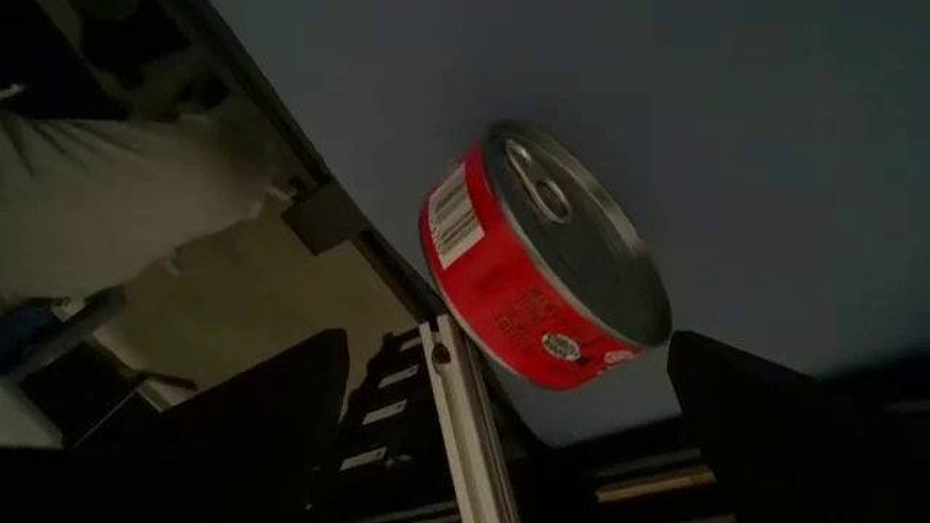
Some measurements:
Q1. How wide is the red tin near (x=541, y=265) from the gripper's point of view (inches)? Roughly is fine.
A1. 3 inches

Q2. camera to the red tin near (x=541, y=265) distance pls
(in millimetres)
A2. 116 millimetres

